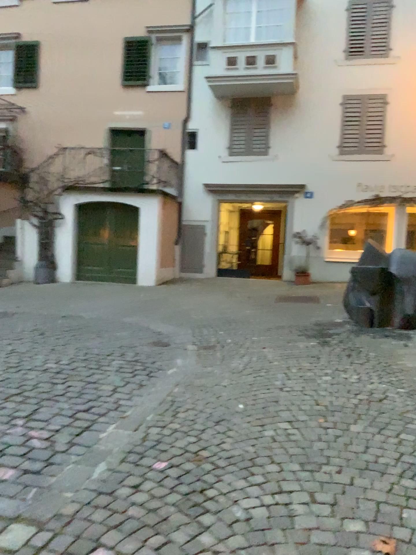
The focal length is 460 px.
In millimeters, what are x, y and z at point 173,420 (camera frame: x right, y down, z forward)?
(-242, 1066, 3311)

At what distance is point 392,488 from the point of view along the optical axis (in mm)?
2422

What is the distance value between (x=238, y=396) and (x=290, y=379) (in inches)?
26.8

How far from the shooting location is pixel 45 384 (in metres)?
3.98

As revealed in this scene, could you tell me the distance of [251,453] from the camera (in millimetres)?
2812

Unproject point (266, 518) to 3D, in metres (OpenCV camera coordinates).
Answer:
(0.27, 1.14, 2.14)

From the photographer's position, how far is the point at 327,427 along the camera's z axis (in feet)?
10.5

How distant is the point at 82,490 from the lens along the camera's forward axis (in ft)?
7.81

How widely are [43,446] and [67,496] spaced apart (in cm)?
62

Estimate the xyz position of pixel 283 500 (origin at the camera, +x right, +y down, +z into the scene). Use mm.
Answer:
(378, 1129, 2281)

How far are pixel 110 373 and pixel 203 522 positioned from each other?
247 cm

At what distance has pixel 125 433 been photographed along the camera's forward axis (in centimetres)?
307

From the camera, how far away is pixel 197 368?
15.3 feet

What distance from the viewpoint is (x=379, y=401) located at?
12.2 ft

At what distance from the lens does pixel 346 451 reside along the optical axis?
9.32 feet
